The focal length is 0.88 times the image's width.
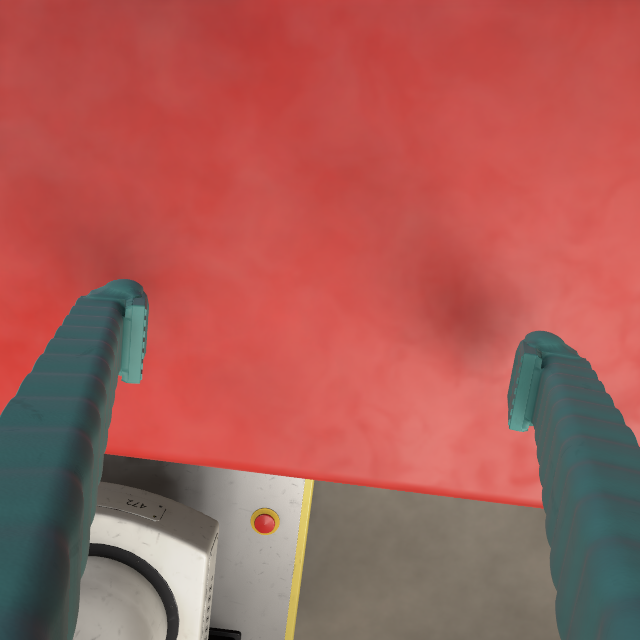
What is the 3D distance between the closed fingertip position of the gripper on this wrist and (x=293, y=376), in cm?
5.2

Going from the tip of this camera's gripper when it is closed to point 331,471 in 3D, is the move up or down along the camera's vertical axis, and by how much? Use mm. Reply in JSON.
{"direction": "down", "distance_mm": 81}

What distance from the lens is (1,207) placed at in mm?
330

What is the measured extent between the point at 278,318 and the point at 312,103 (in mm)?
124

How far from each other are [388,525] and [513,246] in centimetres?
101.7

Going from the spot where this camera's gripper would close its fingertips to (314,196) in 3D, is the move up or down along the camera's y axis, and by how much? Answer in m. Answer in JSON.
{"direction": "up", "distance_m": 0.086}

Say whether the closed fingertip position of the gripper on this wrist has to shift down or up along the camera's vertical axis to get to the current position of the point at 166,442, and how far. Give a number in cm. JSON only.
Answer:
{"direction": "down", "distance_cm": 6.2}

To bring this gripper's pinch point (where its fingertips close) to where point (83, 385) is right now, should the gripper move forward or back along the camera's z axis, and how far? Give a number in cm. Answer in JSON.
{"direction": "back", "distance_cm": 14.9}

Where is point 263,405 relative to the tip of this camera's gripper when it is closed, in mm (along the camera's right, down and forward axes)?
(-40, 38, 47)

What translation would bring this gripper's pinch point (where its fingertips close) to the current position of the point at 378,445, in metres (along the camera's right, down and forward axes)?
(0.031, 0.063, 0.050)

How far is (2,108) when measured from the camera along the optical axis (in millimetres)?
319

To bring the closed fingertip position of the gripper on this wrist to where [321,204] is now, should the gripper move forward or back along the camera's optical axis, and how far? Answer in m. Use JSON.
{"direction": "forward", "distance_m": 0.023}

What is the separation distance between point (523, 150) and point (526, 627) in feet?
4.17

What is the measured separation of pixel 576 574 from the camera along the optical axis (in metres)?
0.12

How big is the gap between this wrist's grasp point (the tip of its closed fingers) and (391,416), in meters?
0.07

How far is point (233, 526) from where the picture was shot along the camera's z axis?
3.016 ft

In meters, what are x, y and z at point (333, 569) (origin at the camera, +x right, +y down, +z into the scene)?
(0.030, 0.549, 1.242)

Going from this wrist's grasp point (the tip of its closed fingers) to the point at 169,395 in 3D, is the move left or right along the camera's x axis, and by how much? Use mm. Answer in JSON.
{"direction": "left", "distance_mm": 98}

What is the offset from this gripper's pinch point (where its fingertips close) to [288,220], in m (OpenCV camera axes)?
(-0.024, -0.073, 0.025)

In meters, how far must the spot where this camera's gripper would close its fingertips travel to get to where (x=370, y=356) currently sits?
0.05
